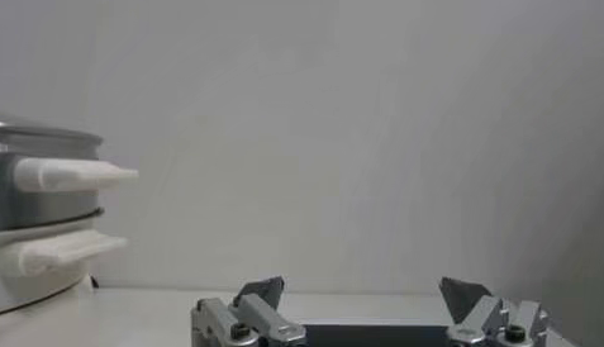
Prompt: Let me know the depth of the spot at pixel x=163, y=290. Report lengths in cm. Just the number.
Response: 65.7

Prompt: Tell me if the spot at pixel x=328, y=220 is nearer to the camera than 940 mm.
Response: Yes

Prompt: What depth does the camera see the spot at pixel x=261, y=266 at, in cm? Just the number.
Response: 66.5

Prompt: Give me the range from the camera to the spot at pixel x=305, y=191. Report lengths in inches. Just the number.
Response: 25.9

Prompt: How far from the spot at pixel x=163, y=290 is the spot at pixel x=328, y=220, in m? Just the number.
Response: 0.273

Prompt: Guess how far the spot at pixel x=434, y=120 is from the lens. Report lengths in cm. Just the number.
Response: 64.2

